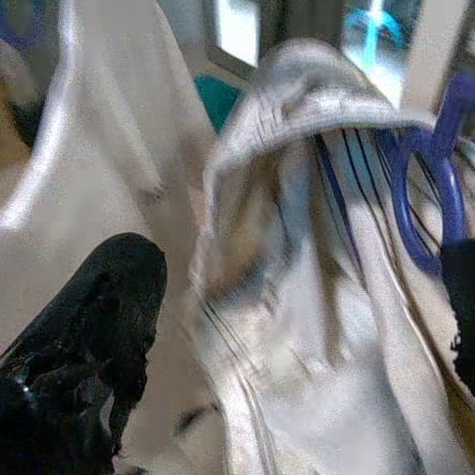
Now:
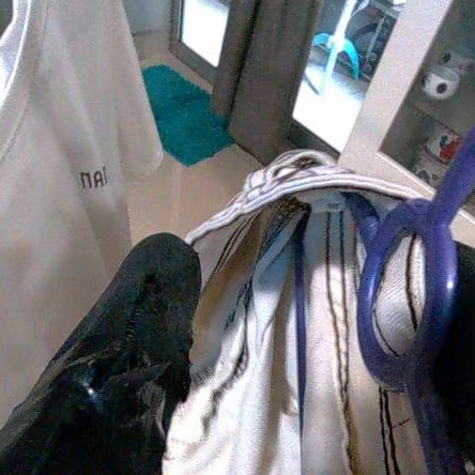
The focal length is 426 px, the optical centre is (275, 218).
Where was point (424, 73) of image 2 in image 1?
[465, 33]
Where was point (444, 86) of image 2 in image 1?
out of view
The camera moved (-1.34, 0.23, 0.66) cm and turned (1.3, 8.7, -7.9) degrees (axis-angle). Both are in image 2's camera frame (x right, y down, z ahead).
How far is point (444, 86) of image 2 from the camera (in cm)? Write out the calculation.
Same point in image 1: out of view, so can't triangulate
Depth by eye ≈ 68.4 cm
